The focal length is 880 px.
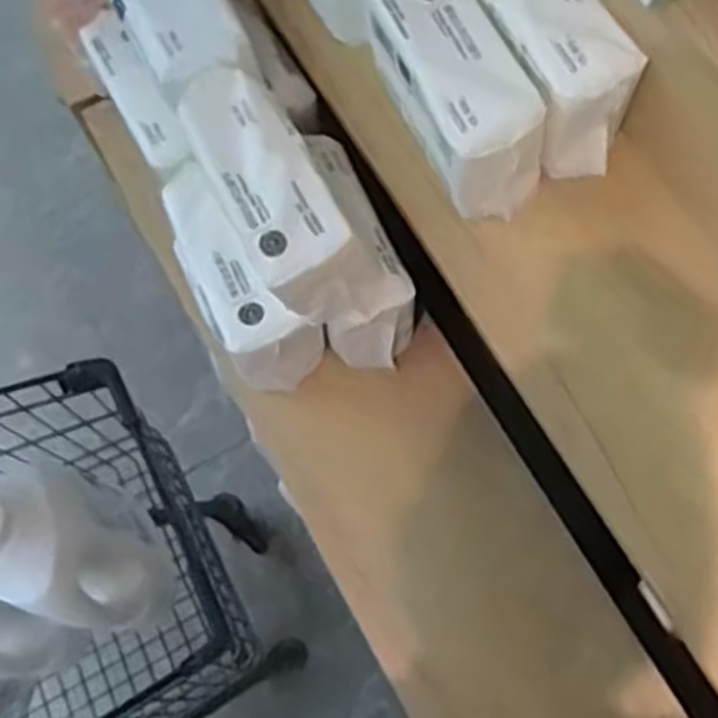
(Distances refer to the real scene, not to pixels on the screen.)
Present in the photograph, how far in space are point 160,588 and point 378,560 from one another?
12.95 inches

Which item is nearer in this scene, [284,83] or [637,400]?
[637,400]

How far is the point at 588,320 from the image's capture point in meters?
0.69

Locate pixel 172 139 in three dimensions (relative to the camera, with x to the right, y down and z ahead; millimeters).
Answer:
(-171, -202, 836)

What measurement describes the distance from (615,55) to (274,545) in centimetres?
105.4

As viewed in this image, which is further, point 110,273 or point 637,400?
point 110,273

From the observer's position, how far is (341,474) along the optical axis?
31.69 inches

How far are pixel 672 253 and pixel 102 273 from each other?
1.21m

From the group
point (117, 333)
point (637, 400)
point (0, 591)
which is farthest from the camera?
point (117, 333)

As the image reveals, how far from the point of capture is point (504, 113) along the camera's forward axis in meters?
0.64

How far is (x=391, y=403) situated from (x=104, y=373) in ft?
0.94

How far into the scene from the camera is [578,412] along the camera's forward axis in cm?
67.1

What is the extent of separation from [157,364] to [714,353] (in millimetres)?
1096

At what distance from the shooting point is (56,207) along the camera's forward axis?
171.9 centimetres

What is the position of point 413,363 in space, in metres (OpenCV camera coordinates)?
(0.053, 0.005, 0.819)

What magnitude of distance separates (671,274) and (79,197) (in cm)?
130.4

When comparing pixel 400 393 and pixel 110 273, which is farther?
pixel 110 273

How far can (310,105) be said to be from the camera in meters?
0.83

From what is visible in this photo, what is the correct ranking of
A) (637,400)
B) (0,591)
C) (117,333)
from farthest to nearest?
(117,333) > (0,591) > (637,400)

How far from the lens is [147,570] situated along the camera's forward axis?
97.2cm

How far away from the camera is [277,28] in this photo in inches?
34.67

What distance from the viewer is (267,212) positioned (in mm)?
666

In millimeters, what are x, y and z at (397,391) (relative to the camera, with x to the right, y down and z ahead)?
(38, 31, 815)
